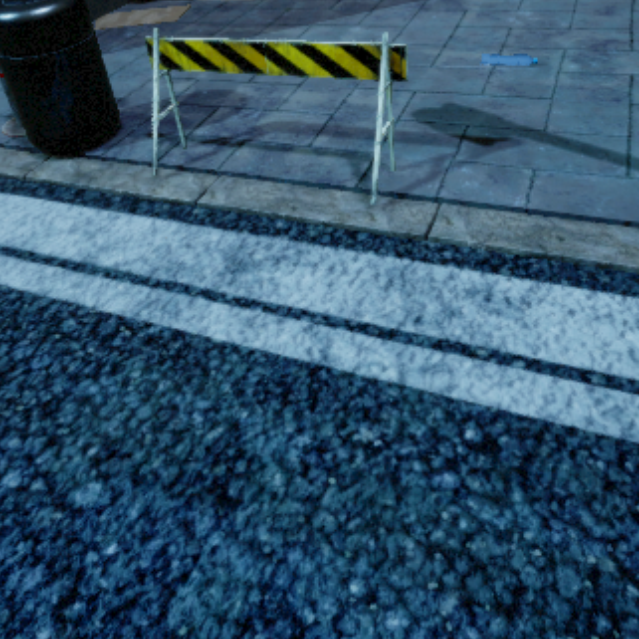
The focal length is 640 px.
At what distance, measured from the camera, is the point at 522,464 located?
2.08 metres

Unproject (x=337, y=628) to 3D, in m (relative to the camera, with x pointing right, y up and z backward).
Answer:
(0.04, -0.76, -1.81)

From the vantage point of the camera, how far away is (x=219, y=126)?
390cm

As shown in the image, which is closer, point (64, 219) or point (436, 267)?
point (436, 267)

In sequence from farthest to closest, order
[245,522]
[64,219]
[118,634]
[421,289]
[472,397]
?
[64,219] > [421,289] > [472,397] > [245,522] > [118,634]

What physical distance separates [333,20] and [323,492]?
4.42 metres

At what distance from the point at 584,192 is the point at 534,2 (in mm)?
2924

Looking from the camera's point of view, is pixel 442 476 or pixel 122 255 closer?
pixel 442 476

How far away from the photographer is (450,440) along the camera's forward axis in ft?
7.10

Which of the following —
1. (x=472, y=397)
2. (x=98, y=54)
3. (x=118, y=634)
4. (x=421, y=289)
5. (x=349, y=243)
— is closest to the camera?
(x=118, y=634)

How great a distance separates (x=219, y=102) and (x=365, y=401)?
2.70m

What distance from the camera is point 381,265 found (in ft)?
9.39

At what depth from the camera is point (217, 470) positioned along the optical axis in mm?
2169

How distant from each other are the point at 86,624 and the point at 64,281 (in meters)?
1.57

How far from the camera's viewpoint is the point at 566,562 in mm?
1871

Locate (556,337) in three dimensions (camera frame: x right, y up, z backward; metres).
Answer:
(0.86, -0.04, -2.43)

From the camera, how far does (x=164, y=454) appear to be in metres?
2.23

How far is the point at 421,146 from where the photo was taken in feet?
11.3

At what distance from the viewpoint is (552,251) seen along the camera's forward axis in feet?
8.98

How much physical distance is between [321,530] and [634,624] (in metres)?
0.81

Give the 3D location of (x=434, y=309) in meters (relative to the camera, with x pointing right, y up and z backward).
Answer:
(0.45, 0.06, -2.59)

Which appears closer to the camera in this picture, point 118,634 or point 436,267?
point 118,634

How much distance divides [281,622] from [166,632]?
0.30 metres
